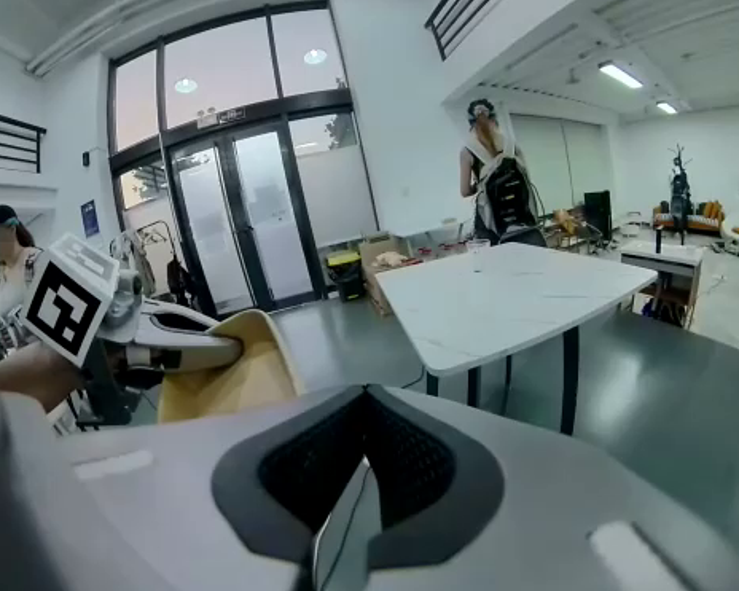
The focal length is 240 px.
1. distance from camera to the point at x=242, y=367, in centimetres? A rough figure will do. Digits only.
21
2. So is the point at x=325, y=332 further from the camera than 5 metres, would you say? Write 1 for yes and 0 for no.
0
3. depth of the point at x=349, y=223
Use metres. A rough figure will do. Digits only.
3.07
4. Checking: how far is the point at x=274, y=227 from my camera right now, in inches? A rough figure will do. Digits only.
113
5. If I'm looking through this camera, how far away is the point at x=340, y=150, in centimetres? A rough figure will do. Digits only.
278
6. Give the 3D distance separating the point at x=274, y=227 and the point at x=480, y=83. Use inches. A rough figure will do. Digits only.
142
